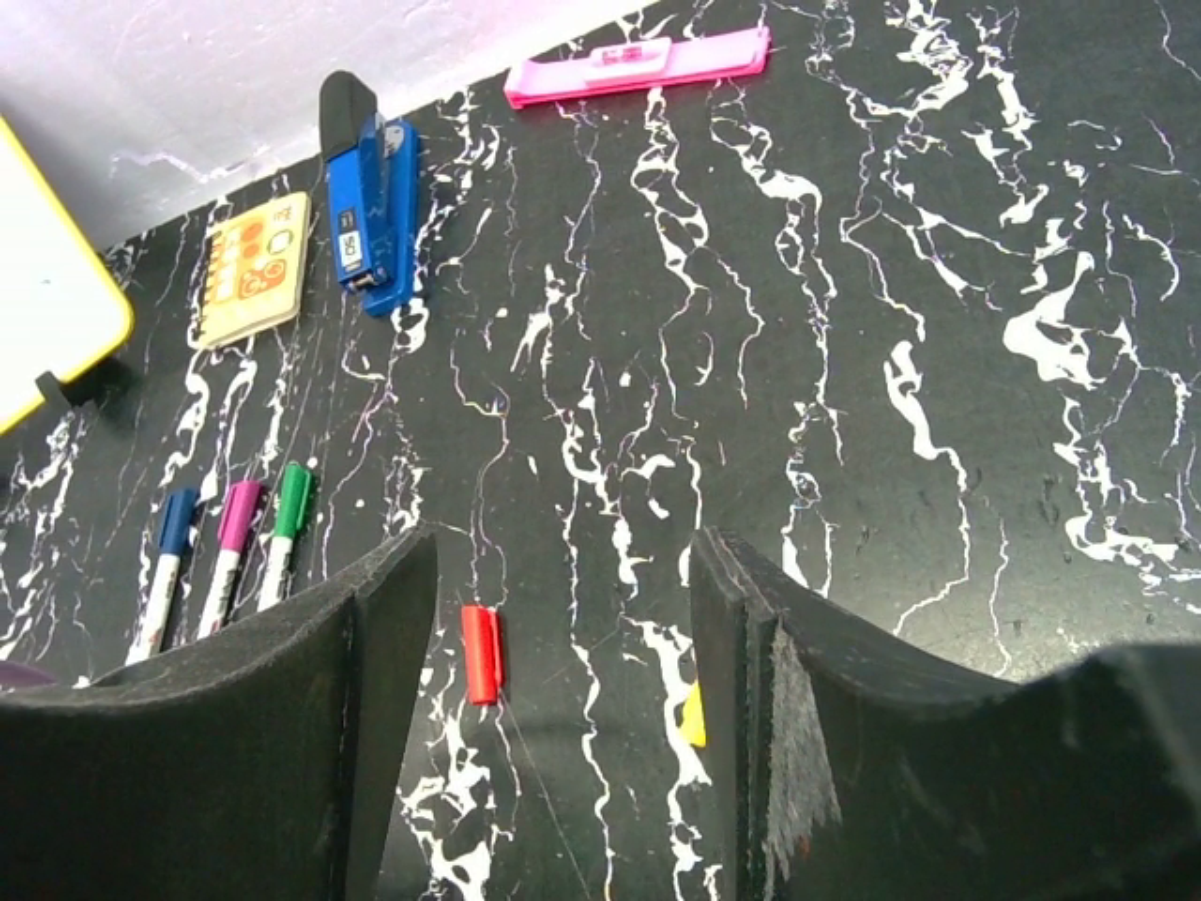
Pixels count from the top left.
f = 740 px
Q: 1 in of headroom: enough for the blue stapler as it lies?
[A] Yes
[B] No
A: [B]
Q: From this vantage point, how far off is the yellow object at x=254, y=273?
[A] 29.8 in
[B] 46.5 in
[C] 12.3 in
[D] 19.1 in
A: [D]
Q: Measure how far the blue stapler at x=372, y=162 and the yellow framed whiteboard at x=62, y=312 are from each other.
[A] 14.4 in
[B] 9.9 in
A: [B]
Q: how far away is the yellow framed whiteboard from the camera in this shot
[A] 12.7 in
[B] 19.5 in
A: [B]
